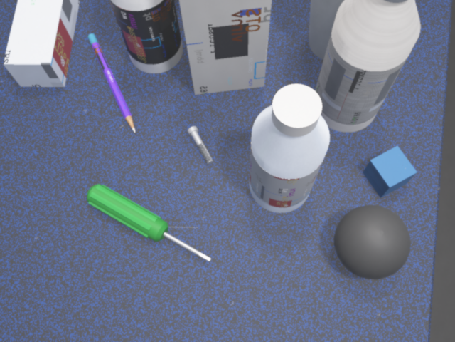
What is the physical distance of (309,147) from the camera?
0.313 meters

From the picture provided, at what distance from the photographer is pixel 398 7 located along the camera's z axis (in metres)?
0.308

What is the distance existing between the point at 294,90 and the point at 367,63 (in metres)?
0.075

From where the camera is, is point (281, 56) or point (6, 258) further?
point (281, 56)

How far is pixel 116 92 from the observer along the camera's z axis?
0.452 m

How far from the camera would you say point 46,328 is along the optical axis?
1.253 feet

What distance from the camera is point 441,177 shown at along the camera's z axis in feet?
3.826

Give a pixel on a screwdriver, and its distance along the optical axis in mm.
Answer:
(133,216), 394 mm

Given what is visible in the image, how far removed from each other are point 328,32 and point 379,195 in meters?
0.149

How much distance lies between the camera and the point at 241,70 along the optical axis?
428mm

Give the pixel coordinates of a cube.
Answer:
[389, 172]

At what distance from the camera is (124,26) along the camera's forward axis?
40.9 centimetres

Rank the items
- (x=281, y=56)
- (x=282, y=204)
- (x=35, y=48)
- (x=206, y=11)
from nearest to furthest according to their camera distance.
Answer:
1. (x=206, y=11)
2. (x=282, y=204)
3. (x=35, y=48)
4. (x=281, y=56)

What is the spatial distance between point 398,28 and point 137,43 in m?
0.220

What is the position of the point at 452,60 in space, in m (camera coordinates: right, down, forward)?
(0.600, -0.293, 1.286)

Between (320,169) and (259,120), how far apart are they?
0.119m

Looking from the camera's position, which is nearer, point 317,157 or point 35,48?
point 317,157

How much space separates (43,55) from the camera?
16.96 inches

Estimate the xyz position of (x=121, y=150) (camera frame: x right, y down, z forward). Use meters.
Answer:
(-0.096, -0.018, 0.437)
